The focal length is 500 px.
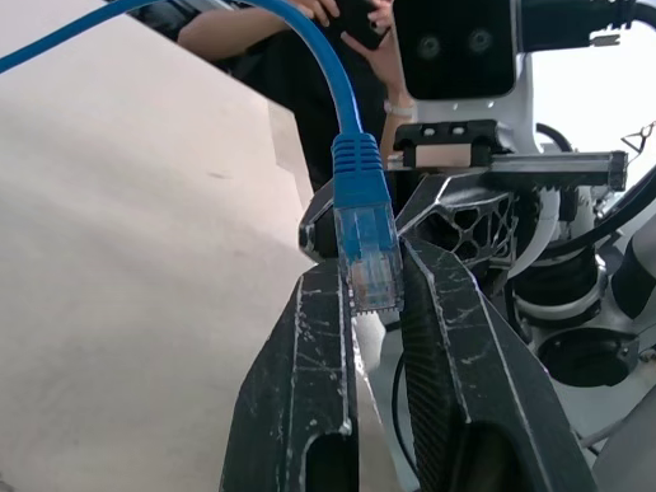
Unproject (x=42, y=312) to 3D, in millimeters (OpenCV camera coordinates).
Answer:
(-119, 28, 208)

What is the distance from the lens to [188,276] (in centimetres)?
28.4

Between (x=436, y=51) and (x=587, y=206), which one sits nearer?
(x=436, y=51)

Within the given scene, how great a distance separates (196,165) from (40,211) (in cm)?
16.1

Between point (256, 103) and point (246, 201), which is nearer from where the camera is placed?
point (246, 201)

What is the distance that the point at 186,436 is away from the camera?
20.3 cm

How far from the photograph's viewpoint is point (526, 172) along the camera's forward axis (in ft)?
0.522

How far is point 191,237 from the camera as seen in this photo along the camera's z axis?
0.316 m

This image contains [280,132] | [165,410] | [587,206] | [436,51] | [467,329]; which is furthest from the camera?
[280,132]

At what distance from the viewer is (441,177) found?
163 mm

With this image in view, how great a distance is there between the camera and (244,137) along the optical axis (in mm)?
516

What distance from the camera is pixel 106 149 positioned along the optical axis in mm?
336

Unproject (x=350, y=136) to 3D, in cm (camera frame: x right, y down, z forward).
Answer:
(0.5, -2.4, 10.9)

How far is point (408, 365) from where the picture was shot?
80mm

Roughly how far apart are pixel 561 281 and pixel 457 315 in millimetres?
256

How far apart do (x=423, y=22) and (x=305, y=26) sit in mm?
43

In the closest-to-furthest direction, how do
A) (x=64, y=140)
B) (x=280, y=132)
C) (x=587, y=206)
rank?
(x=587, y=206), (x=64, y=140), (x=280, y=132)

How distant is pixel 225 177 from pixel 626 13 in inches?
12.49

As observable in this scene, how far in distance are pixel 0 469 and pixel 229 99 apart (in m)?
0.503

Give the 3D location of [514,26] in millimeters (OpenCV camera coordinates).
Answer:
(58, -69, 155)

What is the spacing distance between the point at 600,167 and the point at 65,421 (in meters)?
0.197

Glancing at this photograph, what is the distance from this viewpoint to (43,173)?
277 millimetres

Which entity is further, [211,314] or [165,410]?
[211,314]
